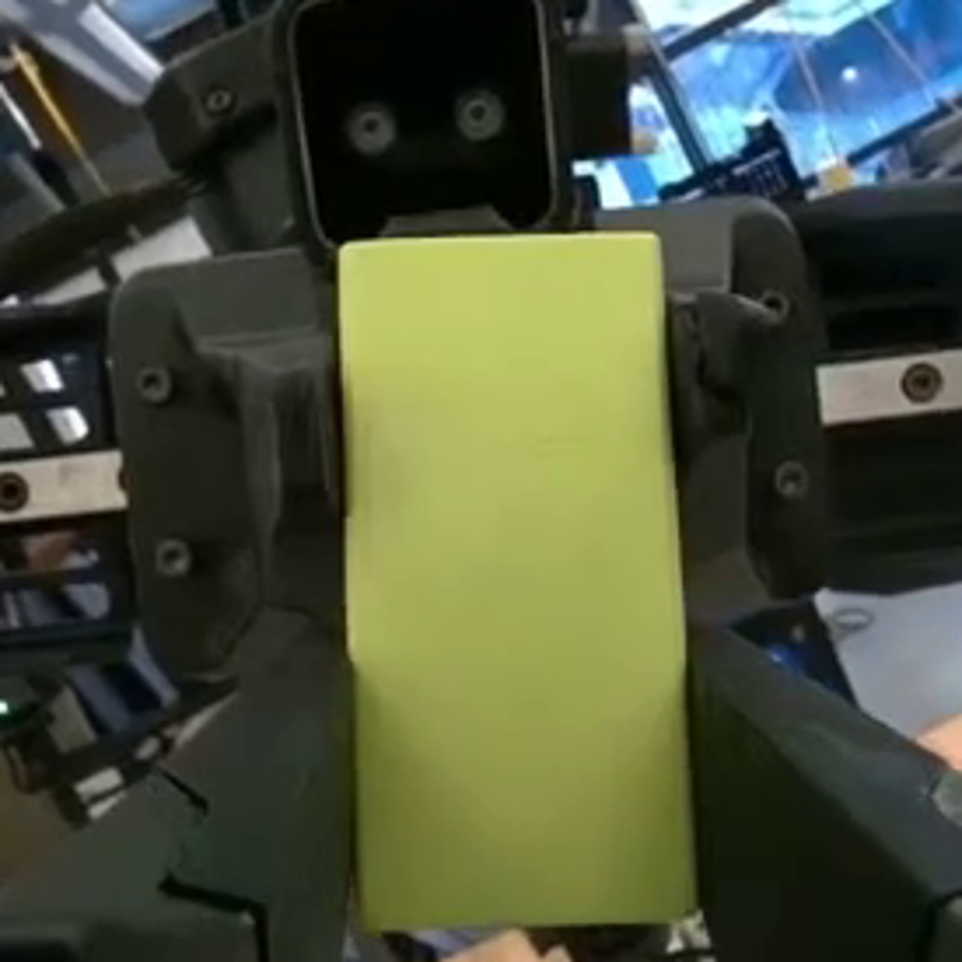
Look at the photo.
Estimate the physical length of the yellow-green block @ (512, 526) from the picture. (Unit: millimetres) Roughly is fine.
approx. 59 millimeters
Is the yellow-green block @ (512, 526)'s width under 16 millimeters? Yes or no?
no
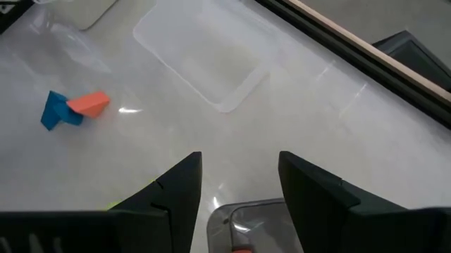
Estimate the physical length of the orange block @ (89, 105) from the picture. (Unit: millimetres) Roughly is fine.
approx. 55 millimeters
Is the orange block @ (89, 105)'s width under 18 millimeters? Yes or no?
no
